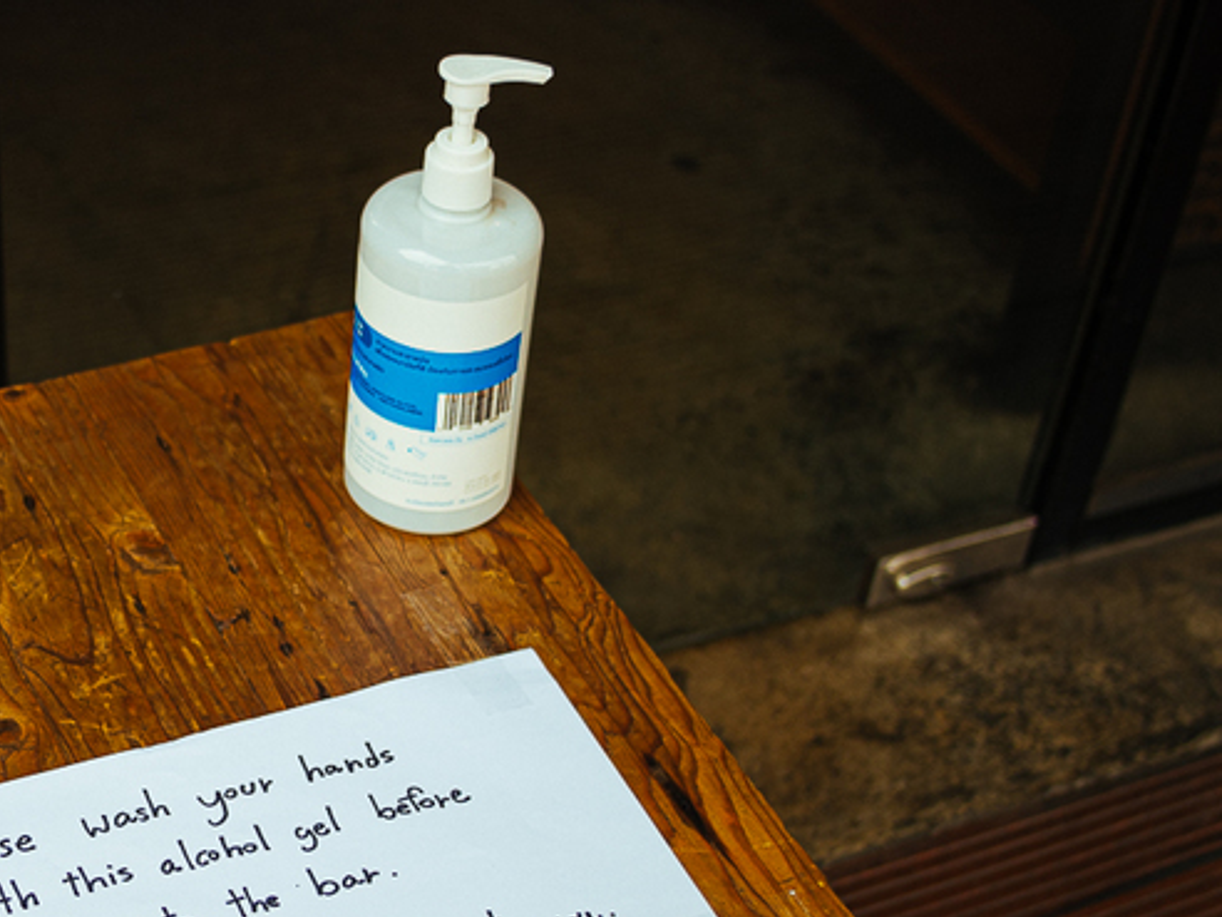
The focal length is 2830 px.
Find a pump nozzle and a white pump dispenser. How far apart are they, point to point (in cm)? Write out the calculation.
Pump nozzle: at (463, 137), depth ≈ 106.7 cm
White pump dispenser: at (445, 324), depth ≈ 109.0 cm
Difference in the image plane ≈ 6.8 cm
Depth difference = 109.0 − 106.7 = 2.3 cm
Straight-line distance = √(difference in the image plane² + depth difference²) = √(6.8² + 2.3²) = 7.2 cm
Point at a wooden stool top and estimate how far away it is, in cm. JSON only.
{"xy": [48, 664], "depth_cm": 112.2}
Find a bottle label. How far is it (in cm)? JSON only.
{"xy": [433, 396], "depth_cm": 111.4}
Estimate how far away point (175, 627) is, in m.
1.138
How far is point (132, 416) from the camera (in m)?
1.238
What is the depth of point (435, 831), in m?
1.066
